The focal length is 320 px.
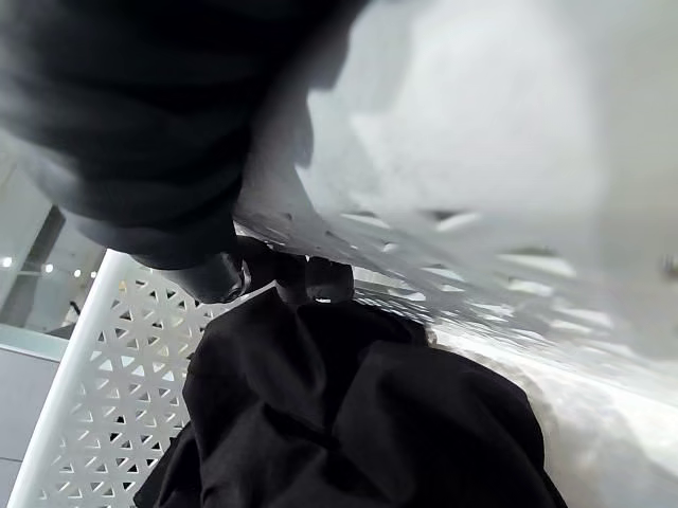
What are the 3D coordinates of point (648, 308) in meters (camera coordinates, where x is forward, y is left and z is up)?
(0.050, -0.050, -0.007)

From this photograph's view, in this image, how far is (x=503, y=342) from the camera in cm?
13.0

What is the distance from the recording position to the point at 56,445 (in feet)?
0.548

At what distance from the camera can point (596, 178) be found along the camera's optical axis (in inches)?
1.27

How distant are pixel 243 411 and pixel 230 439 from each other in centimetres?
1.6

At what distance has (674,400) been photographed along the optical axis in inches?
3.91

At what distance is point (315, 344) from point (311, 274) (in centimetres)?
6.2

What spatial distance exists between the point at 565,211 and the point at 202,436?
0.177m

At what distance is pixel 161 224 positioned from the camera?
2.38 inches

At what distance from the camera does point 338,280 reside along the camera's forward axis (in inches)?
4.02

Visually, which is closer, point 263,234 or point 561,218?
point 561,218

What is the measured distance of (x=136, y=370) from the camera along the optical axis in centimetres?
18.9

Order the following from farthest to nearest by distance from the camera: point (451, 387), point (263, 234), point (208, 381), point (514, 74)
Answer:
point (208, 381), point (451, 387), point (263, 234), point (514, 74)

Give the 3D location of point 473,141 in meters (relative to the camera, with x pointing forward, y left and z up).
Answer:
(0.036, -0.016, 0.014)

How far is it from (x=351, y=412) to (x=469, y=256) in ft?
0.318

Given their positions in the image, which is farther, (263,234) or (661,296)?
(263,234)

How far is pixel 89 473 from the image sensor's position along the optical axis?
0.581 ft

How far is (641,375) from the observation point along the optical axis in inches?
3.48

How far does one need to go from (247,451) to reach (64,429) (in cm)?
11.9

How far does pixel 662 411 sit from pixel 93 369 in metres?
0.264

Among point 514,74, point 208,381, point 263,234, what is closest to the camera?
point 514,74

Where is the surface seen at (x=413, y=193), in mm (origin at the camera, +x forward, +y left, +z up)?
(47, -12, 11)

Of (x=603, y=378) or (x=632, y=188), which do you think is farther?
(x=603, y=378)
